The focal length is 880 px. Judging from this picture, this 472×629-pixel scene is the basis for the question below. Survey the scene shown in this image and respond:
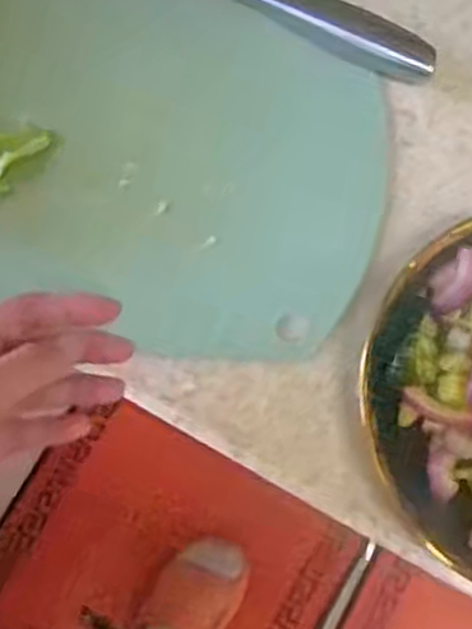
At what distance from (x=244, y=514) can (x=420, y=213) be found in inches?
33.02

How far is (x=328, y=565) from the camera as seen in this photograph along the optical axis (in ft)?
4.07

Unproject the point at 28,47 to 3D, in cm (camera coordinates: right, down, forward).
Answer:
(-12.5, -16.1, 52.3)

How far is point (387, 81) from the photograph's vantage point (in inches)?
20.18

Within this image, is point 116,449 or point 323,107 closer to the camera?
point 323,107

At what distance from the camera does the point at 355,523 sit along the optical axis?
0.48 m

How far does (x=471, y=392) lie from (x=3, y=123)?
0.31 meters

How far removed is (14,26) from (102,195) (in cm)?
12.6

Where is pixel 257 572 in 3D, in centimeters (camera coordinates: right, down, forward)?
(3.1, 34.2, 124.1)

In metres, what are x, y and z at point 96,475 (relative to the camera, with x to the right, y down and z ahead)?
(-0.191, 0.217, 1.274)

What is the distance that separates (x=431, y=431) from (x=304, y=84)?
211 mm

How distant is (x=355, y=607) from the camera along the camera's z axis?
122.3 centimetres

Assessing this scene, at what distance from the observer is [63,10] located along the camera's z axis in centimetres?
52.1

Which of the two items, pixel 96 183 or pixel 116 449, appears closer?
pixel 96 183

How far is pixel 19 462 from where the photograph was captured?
1225mm

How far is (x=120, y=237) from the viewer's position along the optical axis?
497mm

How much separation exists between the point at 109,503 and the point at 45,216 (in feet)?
2.71

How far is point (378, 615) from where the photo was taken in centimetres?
121.0

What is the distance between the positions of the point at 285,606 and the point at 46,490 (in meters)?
0.36

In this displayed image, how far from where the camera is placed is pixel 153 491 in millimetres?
1277

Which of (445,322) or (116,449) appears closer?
(445,322)
